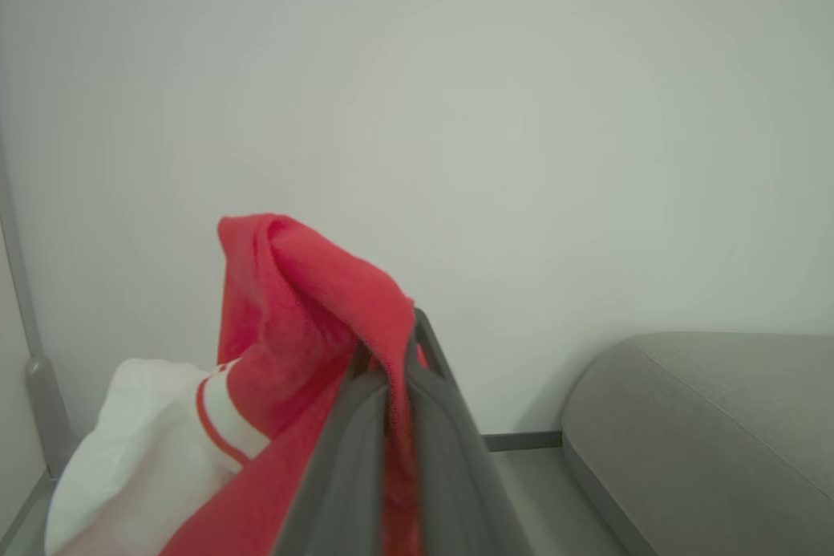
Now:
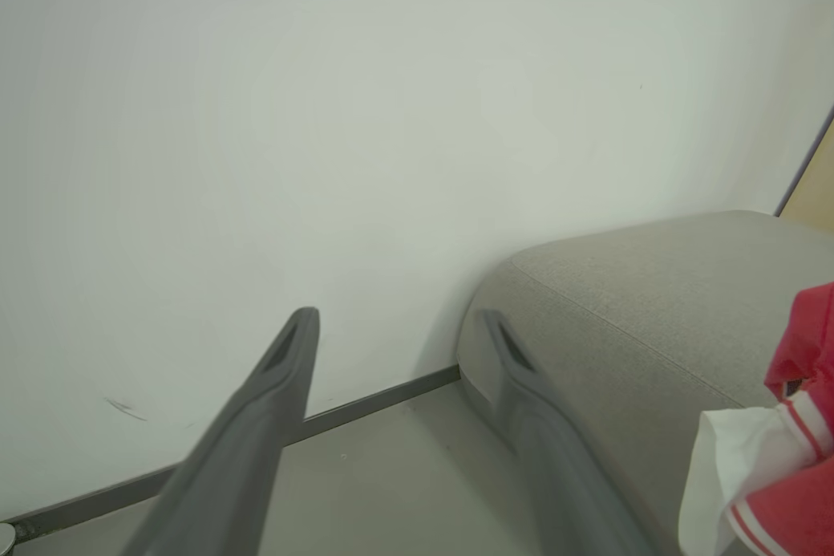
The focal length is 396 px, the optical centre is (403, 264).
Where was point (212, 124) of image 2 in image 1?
[414, 194]
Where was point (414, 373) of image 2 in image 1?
[515, 427]
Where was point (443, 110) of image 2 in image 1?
[586, 202]
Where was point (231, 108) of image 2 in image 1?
[429, 184]
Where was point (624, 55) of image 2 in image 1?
[767, 172]
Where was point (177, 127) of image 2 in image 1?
[392, 192]
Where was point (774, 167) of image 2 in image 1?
out of view
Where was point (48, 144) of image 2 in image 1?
[314, 193]
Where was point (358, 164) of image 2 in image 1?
[509, 236]
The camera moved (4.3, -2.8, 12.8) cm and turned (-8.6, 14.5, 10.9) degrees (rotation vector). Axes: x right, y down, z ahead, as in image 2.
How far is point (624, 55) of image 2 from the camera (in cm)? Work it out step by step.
Match in image 1: (767, 172)
Lens distortion: too large to triangulate
Depth ≈ 62.8 cm
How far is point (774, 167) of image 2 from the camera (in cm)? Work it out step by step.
Match in image 1: out of view, so can't triangulate
Depth ≈ 118.4 cm
